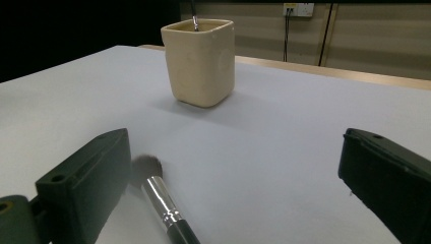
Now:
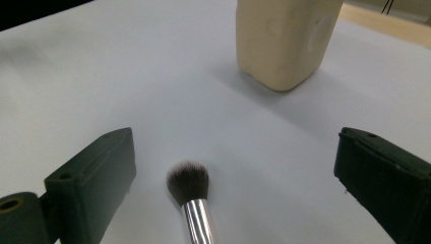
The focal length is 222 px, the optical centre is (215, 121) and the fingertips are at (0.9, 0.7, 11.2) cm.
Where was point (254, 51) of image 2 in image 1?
[183, 79]
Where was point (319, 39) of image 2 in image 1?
[226, 65]
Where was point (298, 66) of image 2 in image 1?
[216, 84]
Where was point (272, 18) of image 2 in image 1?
[190, 52]
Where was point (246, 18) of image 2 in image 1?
[173, 56]
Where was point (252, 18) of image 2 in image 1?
[177, 55]
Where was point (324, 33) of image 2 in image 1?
[228, 61]
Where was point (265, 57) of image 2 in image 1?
[192, 81]
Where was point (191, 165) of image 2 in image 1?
[146, 155]
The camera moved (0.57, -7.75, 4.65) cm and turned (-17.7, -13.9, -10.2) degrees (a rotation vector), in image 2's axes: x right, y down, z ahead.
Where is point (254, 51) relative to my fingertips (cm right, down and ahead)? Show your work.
Same point in image 1: (183, 79)
Lens distortion: small
Without the rotation = (183, 79) rotated by (17.7, 13.9, 10.2) degrees = (252, 0)
Parallax in y = 0 - 51 = -51 px
Pixels from centre = 0 - 121 = -121 px
Depth = (focal length × move down - pixels from centre × move ahead) / parallax = (222 × (-7.75) - (-121) × 4.65) / (-51) = (-1720.5 - (-562.65)) / (-51) = -1157.85 / (-51) = 22.7 cm
Right of the camera = (x - centre x) × depth / focal length = (254 - 215) × 22.7 / 222 = 4.0 cm
Down from the camera = (y - centre y) × depth / focal length = (51 - 121) × 22.7 / 222 = -7.2 cm
From the fingertips = (right, down, depth) - fingertips = (4.0, -7.2, 22.7) - (0.9, 0.7, 11.2) = (3.1, -7.9, 11.5) cm
Would the fingertips close on that exact spot? no
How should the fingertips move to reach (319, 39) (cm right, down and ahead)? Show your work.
Same point in image 1: (226, 65)
Lens distortion: small
Without the rotation = (226, 65) rotated by (17.7, 13.9, 10.2) degrees = (307, -13)
Parallax in y = -13 - 39 = -52 px
Pixels from centre = -13 - 121 = -134 px
Depth = (focal length × move down - pixels from centre × move ahead) / parallax = (222 × (-7.75) - (-134) × 4.65) / (-52) = (-1720.5 - (-623.1)) / (-52) = -1097.4 / (-52) = 21.1 cm
Right of the camera ≈ 10.1 cm
Down from the camera ≈ -7.9 cm
From the fingertips = (right, down, depth) - fingertips = (10.1, -7.9, 21.1) - (0.9, 0.7, 11.2) = (9.2, -8.6, 9.9) cm
Would the fingertips close on that exact spot? no
